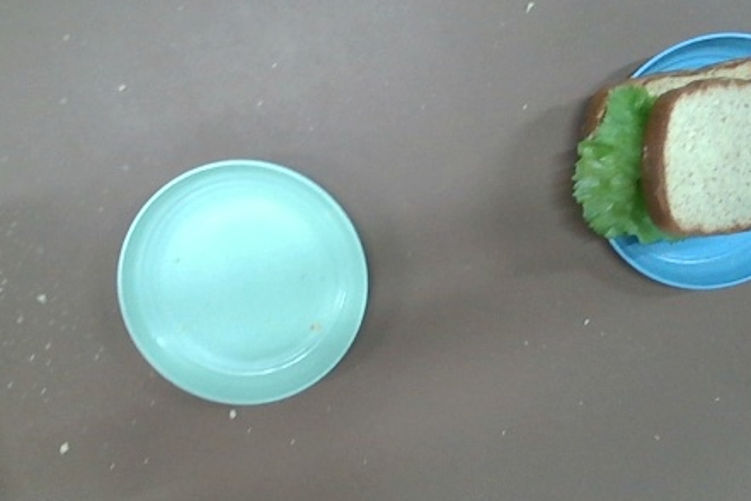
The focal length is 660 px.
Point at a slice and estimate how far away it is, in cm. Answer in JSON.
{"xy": [717, 161], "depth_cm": 45.4}
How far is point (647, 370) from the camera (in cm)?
56.8
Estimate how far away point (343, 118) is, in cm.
52.5
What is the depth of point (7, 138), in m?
0.524
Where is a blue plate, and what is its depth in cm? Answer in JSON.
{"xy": [240, 263], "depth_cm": 54.1}
